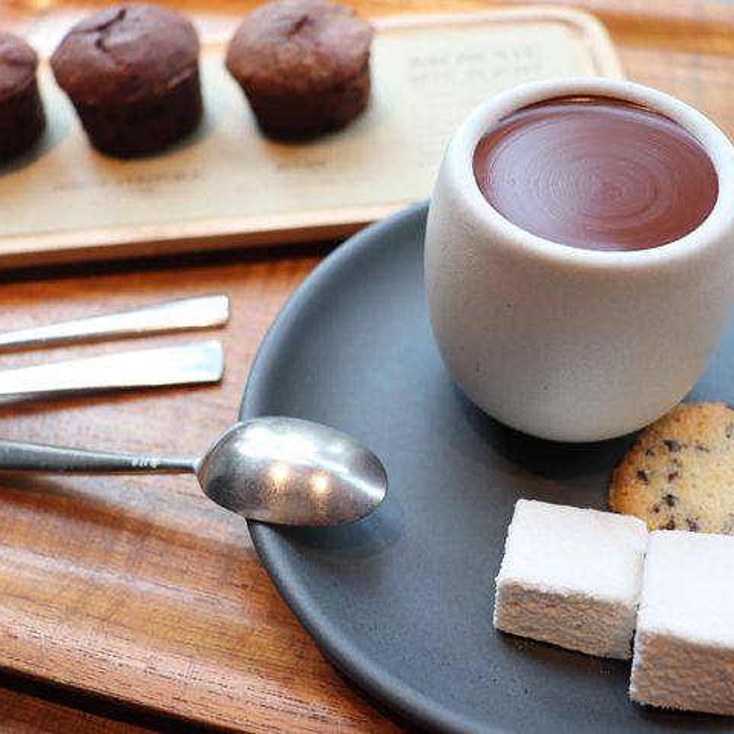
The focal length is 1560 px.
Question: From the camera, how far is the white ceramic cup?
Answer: 14.4 inches

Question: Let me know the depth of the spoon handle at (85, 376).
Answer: 17.9 inches

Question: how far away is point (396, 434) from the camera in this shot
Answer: 16.6 inches

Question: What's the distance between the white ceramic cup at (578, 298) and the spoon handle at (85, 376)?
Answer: 6.4 inches

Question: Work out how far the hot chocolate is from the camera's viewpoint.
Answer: 15.4 inches

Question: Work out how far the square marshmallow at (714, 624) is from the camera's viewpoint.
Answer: 13.8 inches

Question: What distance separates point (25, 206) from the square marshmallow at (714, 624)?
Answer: 11.0 inches

